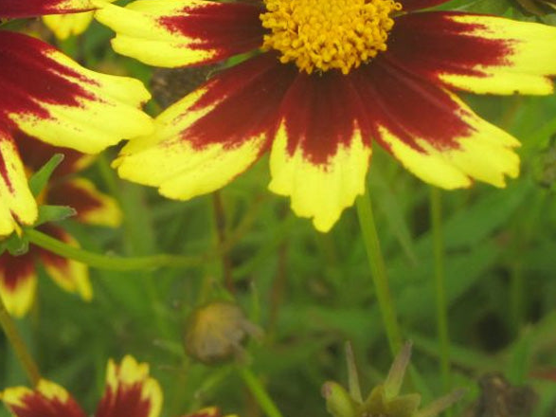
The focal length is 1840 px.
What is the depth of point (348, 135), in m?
0.162
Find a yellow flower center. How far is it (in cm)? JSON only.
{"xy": [329, 17], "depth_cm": 16.9}
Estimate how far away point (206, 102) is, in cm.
16.5
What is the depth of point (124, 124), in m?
0.161
